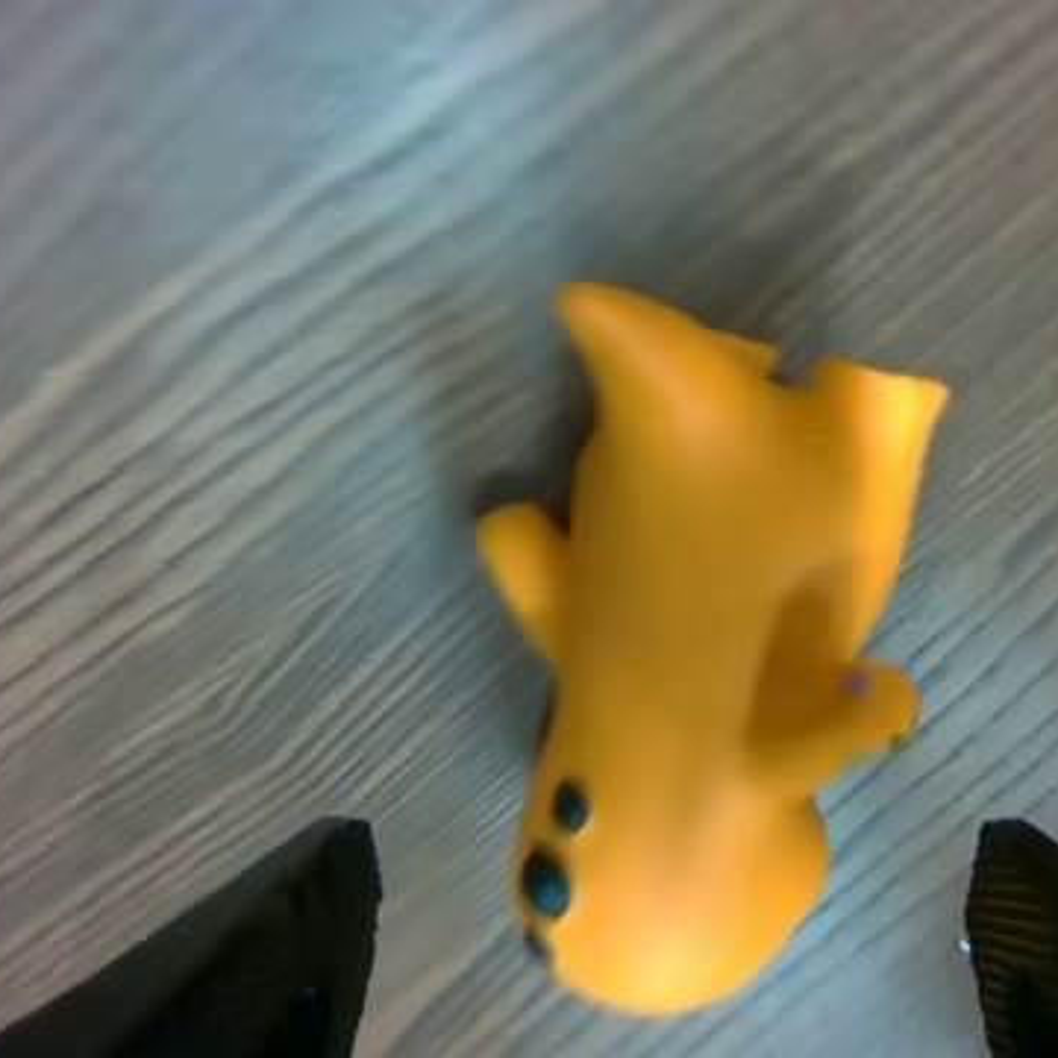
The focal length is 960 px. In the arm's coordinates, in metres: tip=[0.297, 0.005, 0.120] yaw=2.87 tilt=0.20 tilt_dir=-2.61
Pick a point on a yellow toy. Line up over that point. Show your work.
Yellow toy: pixel (709, 706)
Where the gripper would land: (595, 597)
Offset right in the image ≈ 0.019 m
Offset up in the image ≈ -0.016 m
Image right, in the arm's axes = (cos(yaw), sin(yaw)) = (cos(2.87), sin(2.87)) = (-0.963, 0.268)
Image up, in the arm's axes = (-sin(yaw), cos(yaw)) = (-0.268, -0.963)
Move = offset right · image right + offset up · image up = 0.019 · (-0.963, 0.268) + (-0.016) · (-0.268, -0.963) = (-0.014, 0.021) m
Goal = tip + move = (0.297, 0.005) + (-0.014, 0.021) = (0.283, 0.026) m
Distance to move = √((-0.014)² + 0.021²) = 0.025 m
Already lined up (within 0.02 m)? 0.025 ≥ 0.02, so no
